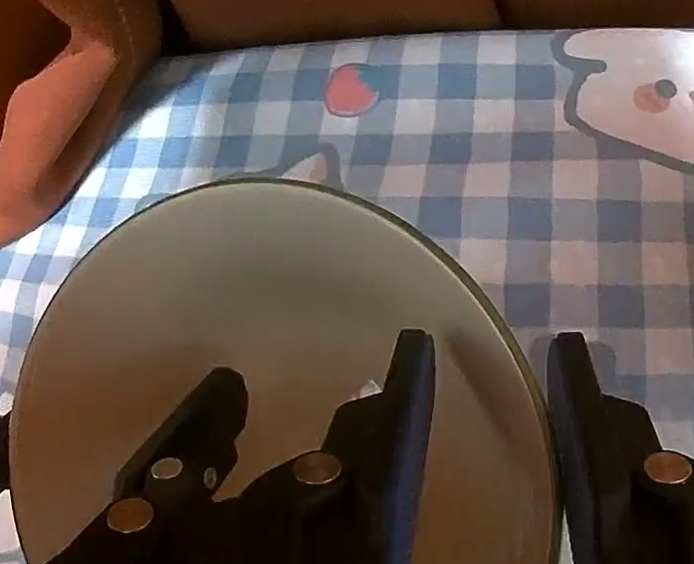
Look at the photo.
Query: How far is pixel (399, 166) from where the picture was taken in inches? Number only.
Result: 8.4
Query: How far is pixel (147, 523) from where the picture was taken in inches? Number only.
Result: 2.9
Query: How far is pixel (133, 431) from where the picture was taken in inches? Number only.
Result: 5.9
